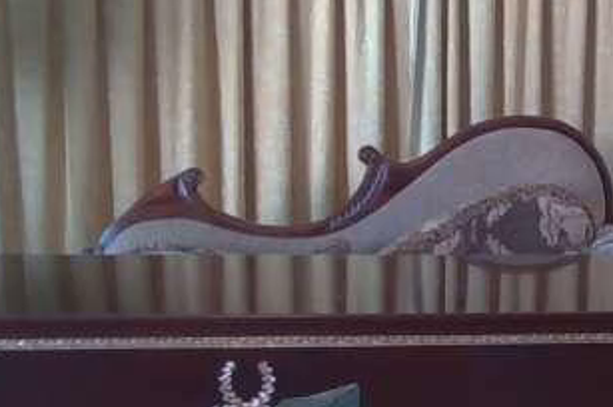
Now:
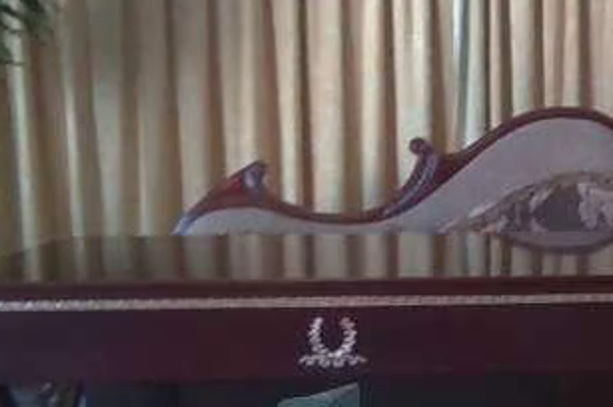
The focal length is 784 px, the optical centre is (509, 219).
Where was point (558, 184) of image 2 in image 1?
[517, 198]
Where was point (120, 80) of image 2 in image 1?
[45, 78]
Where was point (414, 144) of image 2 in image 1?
[364, 153]
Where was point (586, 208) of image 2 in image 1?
[546, 224]
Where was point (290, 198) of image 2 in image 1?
[230, 209]
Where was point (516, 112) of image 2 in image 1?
[474, 120]
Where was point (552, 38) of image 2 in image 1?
[512, 44]
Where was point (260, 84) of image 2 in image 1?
[200, 85]
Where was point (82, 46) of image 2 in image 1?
[3, 40]
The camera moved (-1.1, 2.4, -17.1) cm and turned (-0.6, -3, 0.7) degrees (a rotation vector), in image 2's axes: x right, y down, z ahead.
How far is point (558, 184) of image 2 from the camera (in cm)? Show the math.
Match in image 1: (517, 198)
Lens distortion: small
Without the rotation = (517, 198) rotated by (0.6, 3, -0.7) degrees = (558, 189)
Parallax in y = 189 - 184 = 5 px, too small to triangulate
Estimated depth ≈ 251.5 cm
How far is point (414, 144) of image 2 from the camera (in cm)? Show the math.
Match in image 1: (364, 153)
Lens distortion: small
Without the rotation = (364, 153) rotated by (0.6, 3, -0.7) degrees = (405, 147)
Parallax in x = 405 - 414 = -9 px, too small to triangulate
Estimated depth ≈ 275.1 cm
